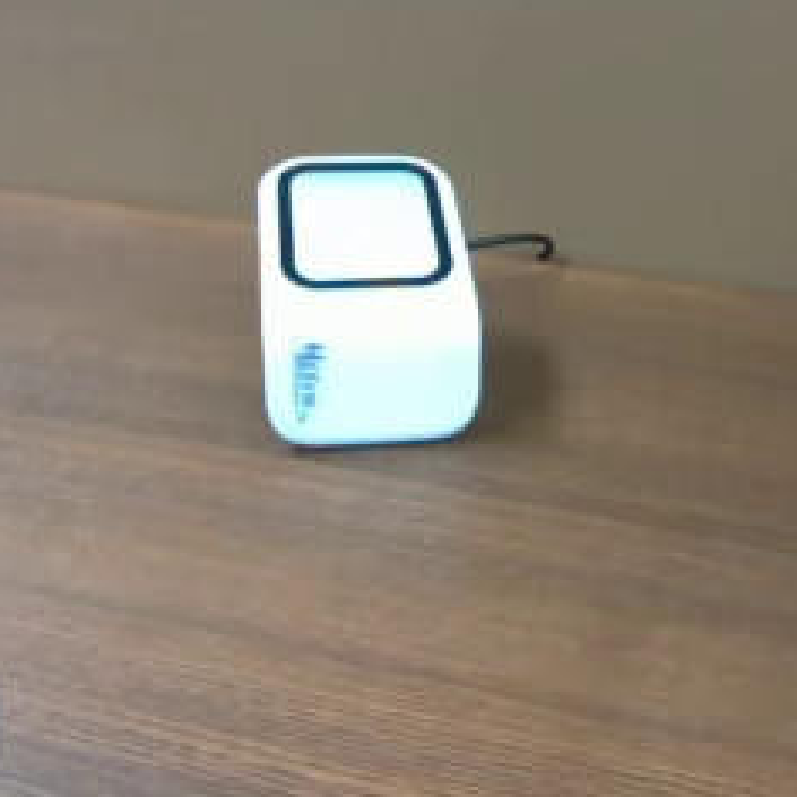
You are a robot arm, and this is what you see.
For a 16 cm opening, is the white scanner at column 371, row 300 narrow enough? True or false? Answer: true
